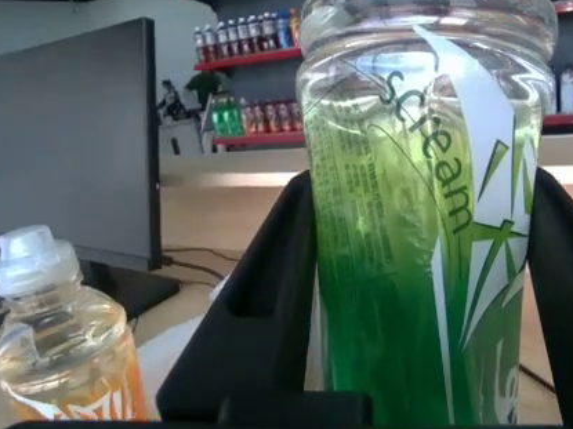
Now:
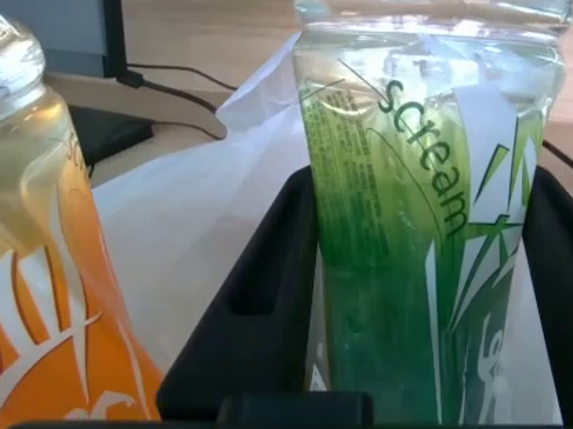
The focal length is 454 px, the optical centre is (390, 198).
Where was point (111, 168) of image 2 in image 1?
[149, 321]
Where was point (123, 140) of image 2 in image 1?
[158, 296]
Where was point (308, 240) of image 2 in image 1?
on the gripper
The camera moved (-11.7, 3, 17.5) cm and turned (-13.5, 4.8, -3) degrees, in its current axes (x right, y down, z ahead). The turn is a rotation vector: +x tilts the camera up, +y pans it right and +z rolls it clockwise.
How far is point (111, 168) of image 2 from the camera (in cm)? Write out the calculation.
Same point in image 1: (149, 321)
Lens distortion: small
With the camera's turn undone = (149, 321) rotated by (13.5, -4.8, 3) degrees = (103, 201)
Parallax in y = 201 − 168 = 33 px
Pixels from centre = 201 − 198 = 3 px
Depth = (focal length × move down − pixels from centre × move ahead) / parallax = (454 × 3 − 3 × 17.5) / 33 = (1362 − 52.5) / 33 = 1309.5 / 33 = 39.7 cm
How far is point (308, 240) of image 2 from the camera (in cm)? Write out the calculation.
Same point in image 1: it moves with the camera, so can't triangulate
Depth ≈ 10.4 cm
